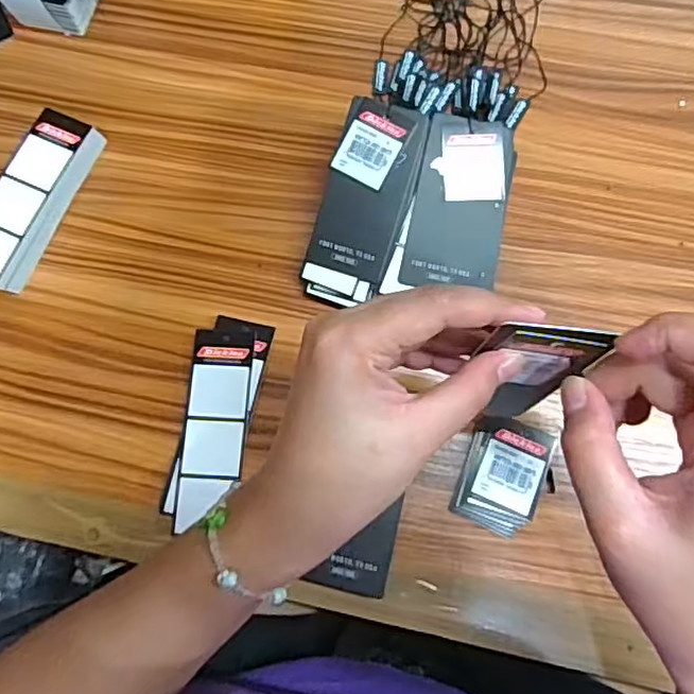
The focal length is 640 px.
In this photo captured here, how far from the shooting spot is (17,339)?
16.85 inches

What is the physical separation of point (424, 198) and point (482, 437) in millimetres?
149

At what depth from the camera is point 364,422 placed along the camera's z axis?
9.16 inches

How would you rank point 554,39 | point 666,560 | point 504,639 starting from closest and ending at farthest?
point 666,560 < point 504,639 < point 554,39

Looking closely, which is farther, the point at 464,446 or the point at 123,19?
the point at 123,19

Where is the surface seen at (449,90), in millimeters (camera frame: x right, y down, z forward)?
(72, -180, 426)

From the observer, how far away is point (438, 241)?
0.392 metres

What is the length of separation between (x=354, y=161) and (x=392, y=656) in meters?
0.332

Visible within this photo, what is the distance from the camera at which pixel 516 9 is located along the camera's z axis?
1.453 ft

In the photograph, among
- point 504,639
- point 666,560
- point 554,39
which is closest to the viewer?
point 666,560

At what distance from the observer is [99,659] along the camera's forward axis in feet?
0.908

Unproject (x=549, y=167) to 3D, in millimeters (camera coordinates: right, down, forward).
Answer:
(137, -123, 419)

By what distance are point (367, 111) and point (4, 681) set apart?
344 mm

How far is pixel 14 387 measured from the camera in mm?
418

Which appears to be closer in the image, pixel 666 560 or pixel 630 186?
pixel 666 560

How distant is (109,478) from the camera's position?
0.404 meters

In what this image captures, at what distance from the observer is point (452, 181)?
0.387 m

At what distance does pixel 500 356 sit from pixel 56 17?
408mm

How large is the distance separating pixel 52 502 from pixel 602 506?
1.057ft

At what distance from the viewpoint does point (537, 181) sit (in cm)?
41.6

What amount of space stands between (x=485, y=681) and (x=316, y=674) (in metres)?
0.121

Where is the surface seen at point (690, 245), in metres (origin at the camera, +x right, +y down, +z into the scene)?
(0.225, -0.068, 0.409)

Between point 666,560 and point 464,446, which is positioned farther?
point 464,446
